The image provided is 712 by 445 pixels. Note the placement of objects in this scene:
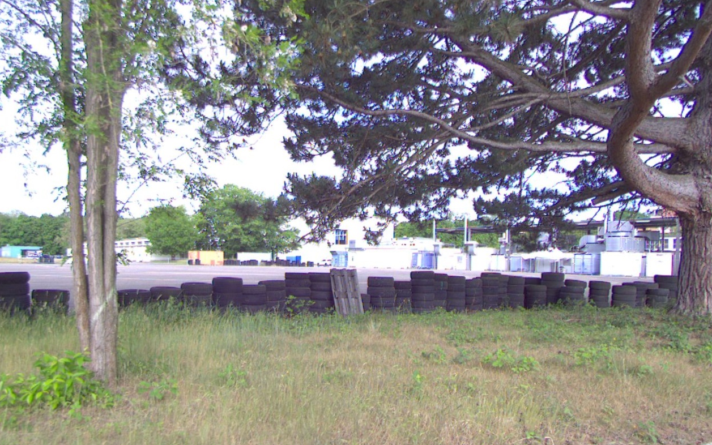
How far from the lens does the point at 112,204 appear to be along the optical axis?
520cm

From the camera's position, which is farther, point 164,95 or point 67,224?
point 67,224

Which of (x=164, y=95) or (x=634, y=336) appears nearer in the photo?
(x=164, y=95)

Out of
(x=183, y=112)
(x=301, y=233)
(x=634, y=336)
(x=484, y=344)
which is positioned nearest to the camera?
(x=183, y=112)

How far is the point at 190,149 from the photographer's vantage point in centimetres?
574

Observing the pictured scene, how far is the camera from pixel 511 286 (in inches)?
680

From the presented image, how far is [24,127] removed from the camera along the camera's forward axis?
529 centimetres

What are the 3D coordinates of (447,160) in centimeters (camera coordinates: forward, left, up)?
(1496, -231, 152)

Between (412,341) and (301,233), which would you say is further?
(301,233)

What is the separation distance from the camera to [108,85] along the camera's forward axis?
2802mm

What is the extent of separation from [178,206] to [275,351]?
2148 millimetres

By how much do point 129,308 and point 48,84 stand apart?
221 inches

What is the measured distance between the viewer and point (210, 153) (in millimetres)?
5935

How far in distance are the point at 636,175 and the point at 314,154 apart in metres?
5.89

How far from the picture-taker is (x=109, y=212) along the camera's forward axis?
190 inches

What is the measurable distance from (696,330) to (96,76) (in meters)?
10.5

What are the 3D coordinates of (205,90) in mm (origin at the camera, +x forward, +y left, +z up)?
(2932, 800, 671)

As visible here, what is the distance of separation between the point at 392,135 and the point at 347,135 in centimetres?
91

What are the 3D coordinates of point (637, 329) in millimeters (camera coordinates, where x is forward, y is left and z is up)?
(10277, -4837, -1806)

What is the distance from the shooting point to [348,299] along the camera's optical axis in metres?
12.8

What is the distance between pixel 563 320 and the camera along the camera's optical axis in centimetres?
1136

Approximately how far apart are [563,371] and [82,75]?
5527mm

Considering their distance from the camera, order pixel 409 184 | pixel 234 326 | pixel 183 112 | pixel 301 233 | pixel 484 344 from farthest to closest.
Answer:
pixel 409 184, pixel 301 233, pixel 234 326, pixel 484 344, pixel 183 112
